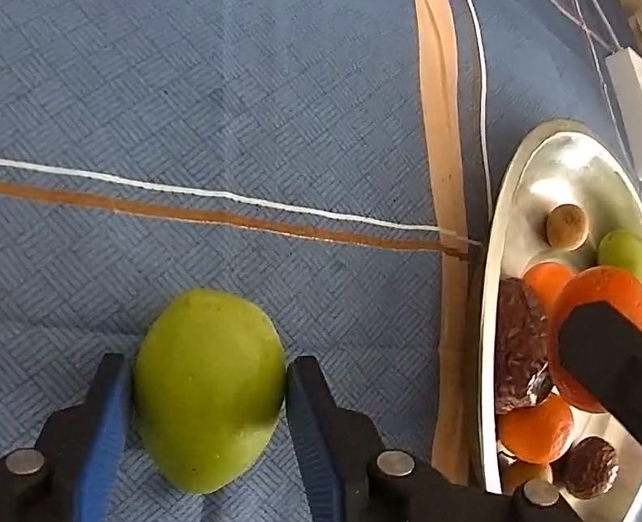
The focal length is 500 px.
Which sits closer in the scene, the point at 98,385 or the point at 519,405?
the point at 98,385

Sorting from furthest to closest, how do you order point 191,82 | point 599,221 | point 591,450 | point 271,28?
point 599,221 > point 591,450 > point 271,28 > point 191,82

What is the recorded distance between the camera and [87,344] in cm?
12.4

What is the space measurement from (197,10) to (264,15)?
27 mm

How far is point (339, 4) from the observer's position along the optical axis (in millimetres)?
193

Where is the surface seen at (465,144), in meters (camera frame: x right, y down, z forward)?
(0.070, -0.053, 0.225)

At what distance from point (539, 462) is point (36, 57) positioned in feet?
0.81

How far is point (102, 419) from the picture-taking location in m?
0.09

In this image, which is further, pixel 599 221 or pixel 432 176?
pixel 599 221

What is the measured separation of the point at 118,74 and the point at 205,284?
7.2cm

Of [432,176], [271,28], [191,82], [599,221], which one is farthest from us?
[599,221]

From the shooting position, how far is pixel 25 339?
0.377ft

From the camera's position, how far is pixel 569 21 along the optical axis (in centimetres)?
35.2

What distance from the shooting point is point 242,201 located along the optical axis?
0.16m

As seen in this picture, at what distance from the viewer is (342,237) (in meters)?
0.18

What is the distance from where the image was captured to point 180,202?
146 millimetres

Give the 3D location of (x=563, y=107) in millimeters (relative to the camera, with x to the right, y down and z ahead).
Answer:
(160, -93, 284)

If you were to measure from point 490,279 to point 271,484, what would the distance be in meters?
0.10

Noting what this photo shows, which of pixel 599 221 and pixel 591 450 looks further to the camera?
pixel 599 221

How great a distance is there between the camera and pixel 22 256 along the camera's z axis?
11.8 cm

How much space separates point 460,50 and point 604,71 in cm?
24.8

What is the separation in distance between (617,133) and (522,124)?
0.17 meters

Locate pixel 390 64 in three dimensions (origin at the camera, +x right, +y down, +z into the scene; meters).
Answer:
(0.033, -0.083, 0.204)
